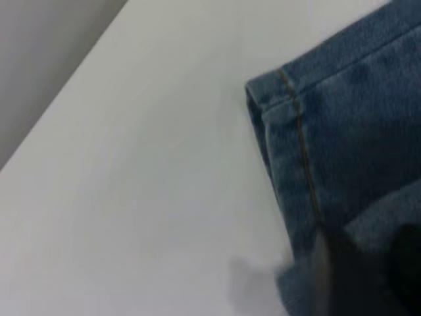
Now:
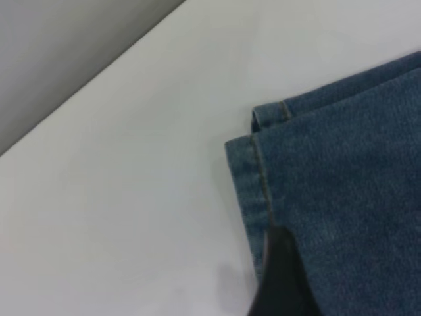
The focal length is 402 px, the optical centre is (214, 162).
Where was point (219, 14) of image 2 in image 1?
out of view
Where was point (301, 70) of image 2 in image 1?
[302, 16]
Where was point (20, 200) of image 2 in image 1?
[15, 227]
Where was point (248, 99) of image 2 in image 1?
[245, 64]
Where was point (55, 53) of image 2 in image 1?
[28, 59]
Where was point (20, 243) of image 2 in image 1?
[23, 274]
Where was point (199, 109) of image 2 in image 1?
[190, 88]
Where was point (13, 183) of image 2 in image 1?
[5, 209]
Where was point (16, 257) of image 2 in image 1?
[21, 290]
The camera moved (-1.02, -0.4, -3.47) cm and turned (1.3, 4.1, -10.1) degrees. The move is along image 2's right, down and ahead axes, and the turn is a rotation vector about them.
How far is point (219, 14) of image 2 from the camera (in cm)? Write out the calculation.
In image 1: out of view, so can't triangulate
Estimated depth ≈ 23.4 cm
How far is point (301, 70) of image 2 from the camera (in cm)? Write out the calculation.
In image 1: (302, 16)
Lens distortion: small
With the camera's turn undone = (302, 16) rotated by (-1.3, -4.1, 10.1) degrees = (295, 43)
Disparity in y = 43 − 70 = -27 px
Pixels from centre = 43 − 162 = -119 px
Depth = (focal length × move down − pixels from centre × move ahead) / disparity = (402 × (-0.4) − (-119) × (-3.47)) / (-27) = (-160.8 − 412.93) / (-27) = -573.73 / (-27) = 21.2 cm
